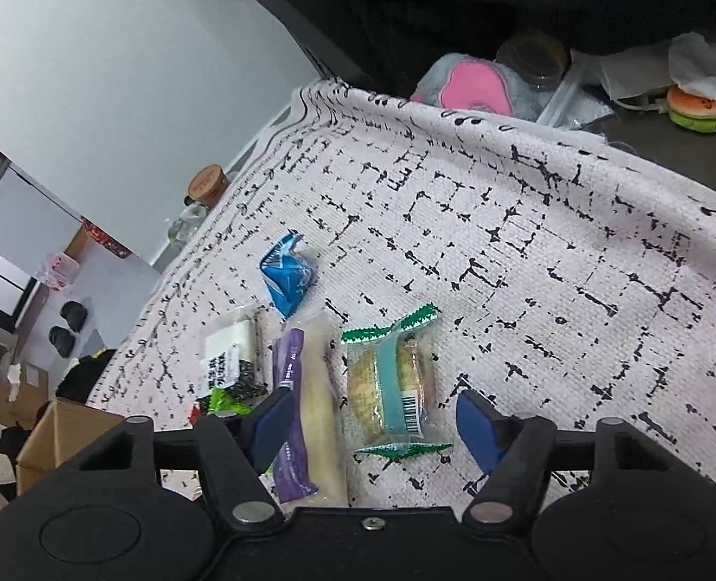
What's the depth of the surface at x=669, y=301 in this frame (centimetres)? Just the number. 15.5
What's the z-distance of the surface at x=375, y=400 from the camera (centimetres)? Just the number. 21.0
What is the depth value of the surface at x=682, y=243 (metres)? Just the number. 0.145
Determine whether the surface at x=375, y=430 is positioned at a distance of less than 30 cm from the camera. yes
